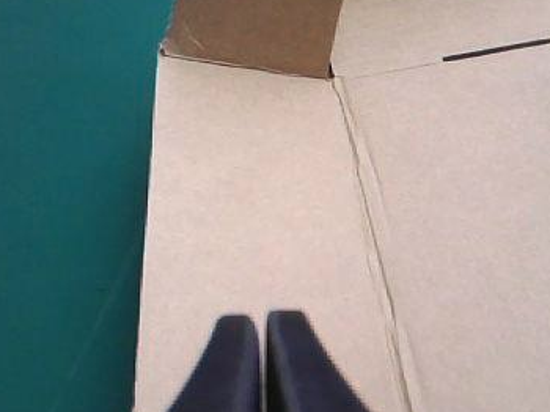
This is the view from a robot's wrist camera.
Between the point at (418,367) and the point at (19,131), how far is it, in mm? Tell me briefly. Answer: Around 266mm, point to point.
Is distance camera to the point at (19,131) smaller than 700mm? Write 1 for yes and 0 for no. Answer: 1
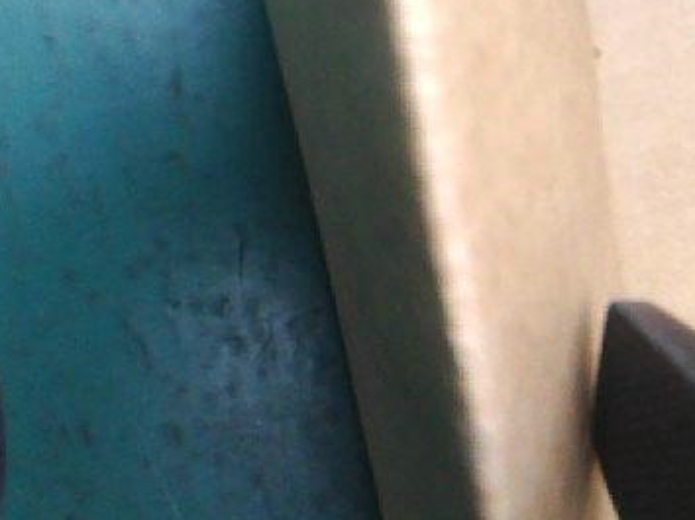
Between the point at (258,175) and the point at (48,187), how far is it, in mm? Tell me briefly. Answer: Around 41mm, point to point.
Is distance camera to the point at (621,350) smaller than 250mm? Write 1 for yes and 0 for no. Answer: 1
